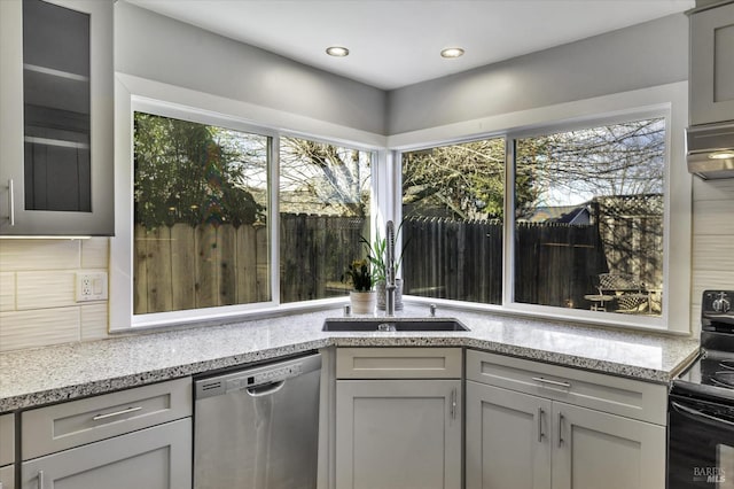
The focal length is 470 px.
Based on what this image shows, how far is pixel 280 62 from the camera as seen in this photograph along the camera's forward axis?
264 centimetres

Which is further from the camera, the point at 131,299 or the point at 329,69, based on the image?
the point at 329,69

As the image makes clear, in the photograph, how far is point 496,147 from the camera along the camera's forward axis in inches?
112

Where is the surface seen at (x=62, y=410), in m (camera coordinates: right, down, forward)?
(-0.90, 0.49, 1.40)

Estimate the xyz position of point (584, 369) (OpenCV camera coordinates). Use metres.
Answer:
(0.83, 0.48, 1.82)

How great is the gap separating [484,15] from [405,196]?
142cm

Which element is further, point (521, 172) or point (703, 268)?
point (521, 172)

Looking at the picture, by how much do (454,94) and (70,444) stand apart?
2552mm

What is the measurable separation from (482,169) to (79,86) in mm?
2137

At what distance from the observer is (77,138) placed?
5.53ft

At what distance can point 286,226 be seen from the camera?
9.26ft

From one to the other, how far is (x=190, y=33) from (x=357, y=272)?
1523 millimetres

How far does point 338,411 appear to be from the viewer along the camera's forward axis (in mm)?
2160

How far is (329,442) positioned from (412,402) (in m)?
0.42

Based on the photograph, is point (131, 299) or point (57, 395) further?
point (131, 299)

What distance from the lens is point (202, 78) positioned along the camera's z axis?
2322 millimetres

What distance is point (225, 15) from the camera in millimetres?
2162

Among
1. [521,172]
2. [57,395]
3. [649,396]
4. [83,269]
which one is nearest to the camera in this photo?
[57,395]

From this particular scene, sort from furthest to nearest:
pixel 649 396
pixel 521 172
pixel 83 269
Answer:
1. pixel 521 172
2. pixel 83 269
3. pixel 649 396

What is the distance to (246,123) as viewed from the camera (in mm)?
2557

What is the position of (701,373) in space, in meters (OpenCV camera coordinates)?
(1.16, 0.45, 1.65)

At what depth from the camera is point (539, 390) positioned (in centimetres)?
194

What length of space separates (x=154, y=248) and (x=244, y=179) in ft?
2.02
